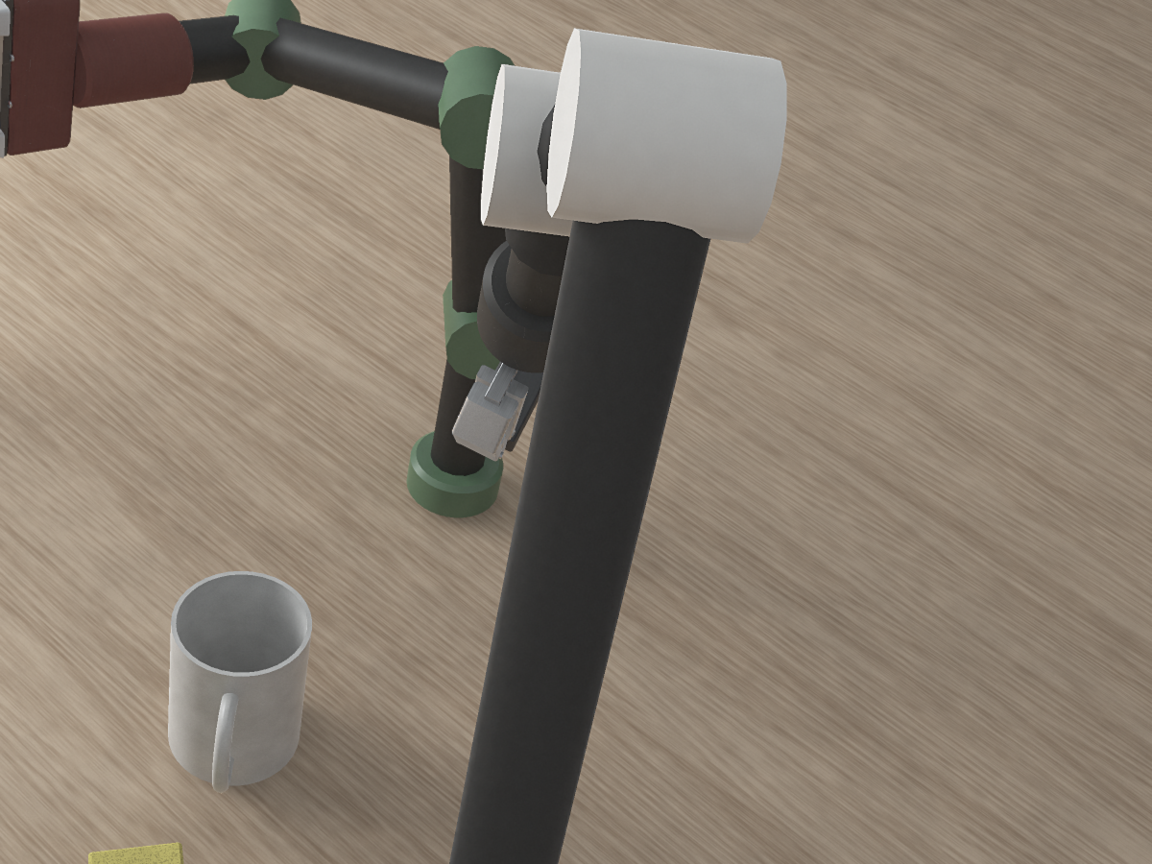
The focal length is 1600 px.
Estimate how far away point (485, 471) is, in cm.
126.4
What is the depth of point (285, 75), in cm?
113.2
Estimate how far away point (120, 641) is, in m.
1.118
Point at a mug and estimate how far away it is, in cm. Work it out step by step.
Position in the image: (237, 703)
Opposite edges: (236, 785), (242, 571)
Apparent size = √((242 - 236)² + (785 - 571)²) = 214 px
Physical size ≈ 14.0 cm
Depth = focal length × physical size / apparent size = 1600 × 14.0 / 214 = 104.7 cm
